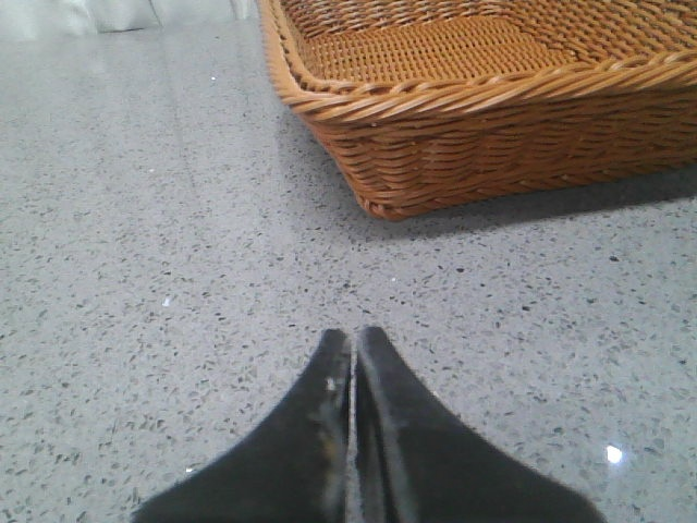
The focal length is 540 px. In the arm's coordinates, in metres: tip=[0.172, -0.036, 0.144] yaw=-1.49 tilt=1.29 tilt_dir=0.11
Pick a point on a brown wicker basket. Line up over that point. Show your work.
Brown wicker basket: at (490, 120)
Where the gripper would land: (351, 492)
Offset right in the image ≈ 0.051 m
Offset up in the image ≈ 0.107 m
Image right, in the arm's axes = (cos(yaw), sin(yaw)) = (cos(-1.49), sin(-1.49)) = (0.081, -0.997)
Image up, in the arm's axes = (-sin(yaw), cos(yaw)) = (0.997, 0.081)
Move = offset right · image right + offset up · image up = 0.051 · (0.081, -0.997) + 0.107 · (0.997, 0.081) = (0.111, -0.042) m
Goal = tip + move = (0.172, -0.036) + (0.111, -0.042) = (0.283, -0.078) m
Length of the move = √(0.111² + (-0.042)²) = 0.119 m
Lined up to begin with (within 0.02 m)? 0.119 ≥ 0.02, so no
